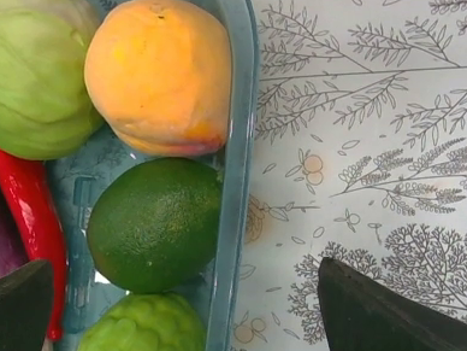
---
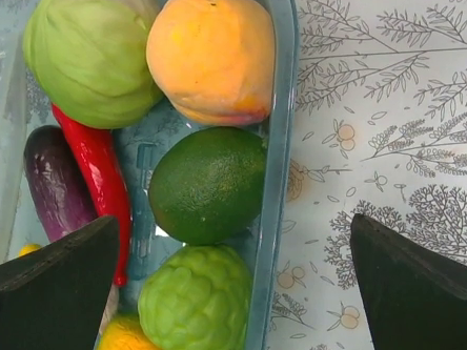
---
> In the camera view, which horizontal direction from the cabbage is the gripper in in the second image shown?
right
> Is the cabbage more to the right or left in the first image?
left
